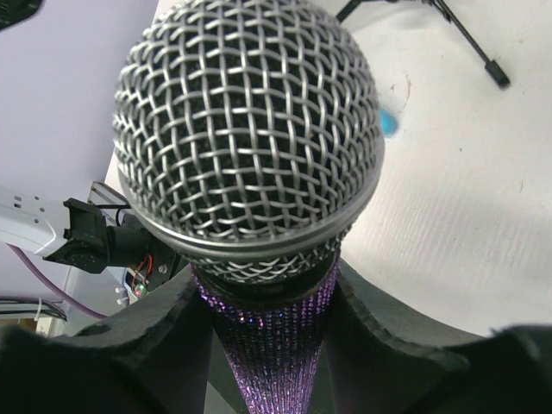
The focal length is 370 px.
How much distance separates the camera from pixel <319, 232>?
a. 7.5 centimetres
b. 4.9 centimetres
a
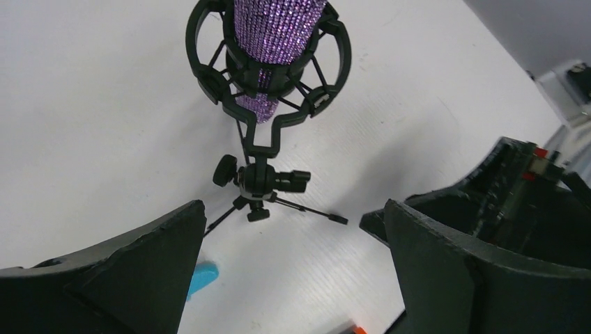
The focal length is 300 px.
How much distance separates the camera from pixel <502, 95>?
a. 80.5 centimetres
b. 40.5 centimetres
b
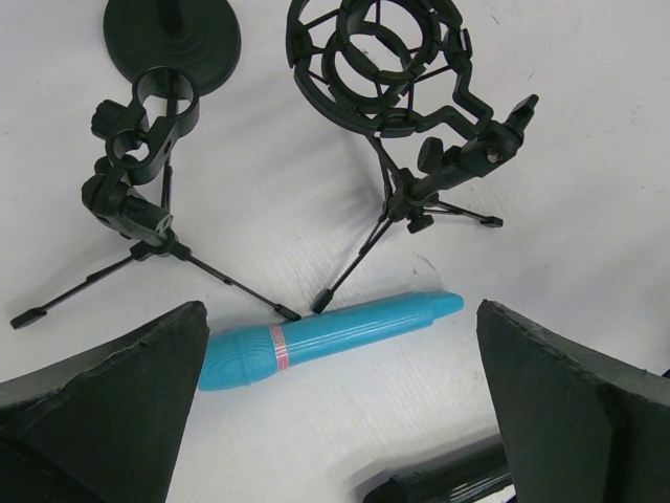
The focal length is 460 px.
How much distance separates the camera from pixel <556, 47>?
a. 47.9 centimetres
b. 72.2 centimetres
a
